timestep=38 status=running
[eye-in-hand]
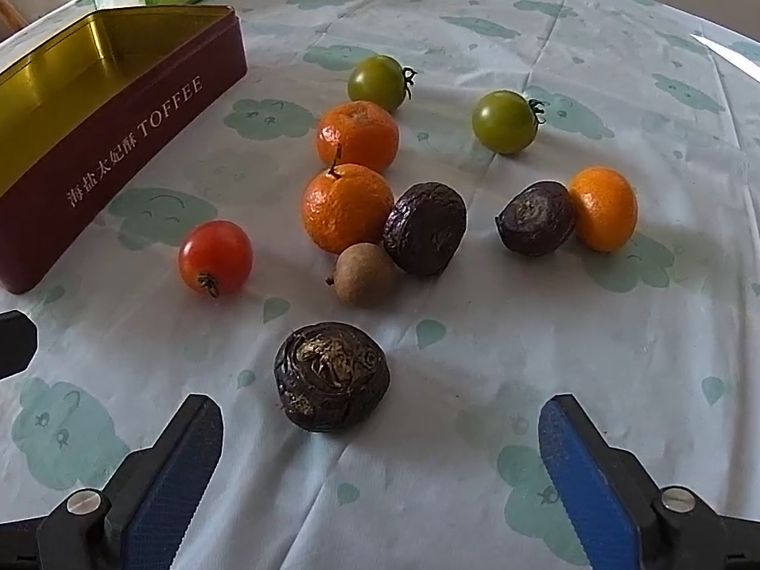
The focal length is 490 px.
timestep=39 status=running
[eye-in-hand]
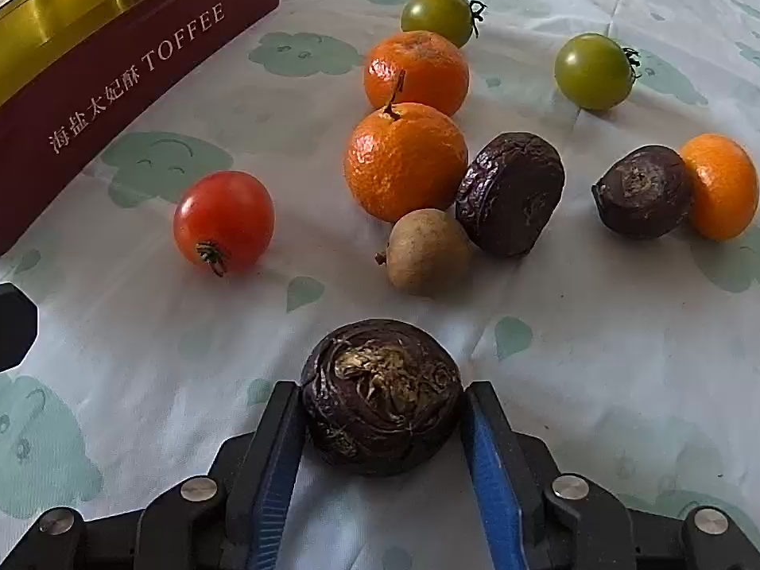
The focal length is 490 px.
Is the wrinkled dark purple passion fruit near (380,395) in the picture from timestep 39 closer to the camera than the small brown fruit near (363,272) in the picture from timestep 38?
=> yes
